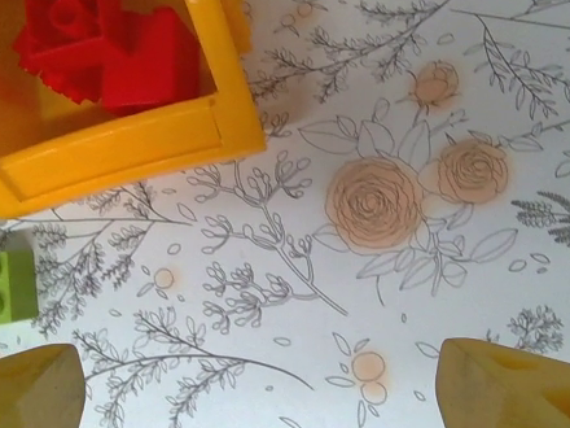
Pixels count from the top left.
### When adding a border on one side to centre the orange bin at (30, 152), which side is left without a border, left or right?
right

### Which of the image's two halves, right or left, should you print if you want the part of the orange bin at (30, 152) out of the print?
right

